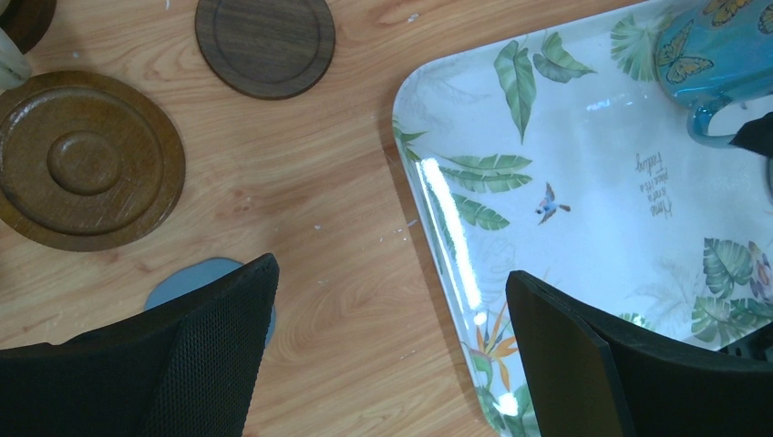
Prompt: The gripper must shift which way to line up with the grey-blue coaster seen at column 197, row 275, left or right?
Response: left

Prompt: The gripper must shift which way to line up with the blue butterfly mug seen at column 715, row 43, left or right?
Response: right

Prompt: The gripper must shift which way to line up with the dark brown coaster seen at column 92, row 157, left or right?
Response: left

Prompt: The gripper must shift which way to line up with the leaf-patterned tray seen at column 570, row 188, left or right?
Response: right

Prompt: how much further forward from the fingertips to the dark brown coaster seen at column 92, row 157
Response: 0.101 m

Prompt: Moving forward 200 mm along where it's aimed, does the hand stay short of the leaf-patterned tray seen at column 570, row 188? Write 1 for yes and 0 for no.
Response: 0

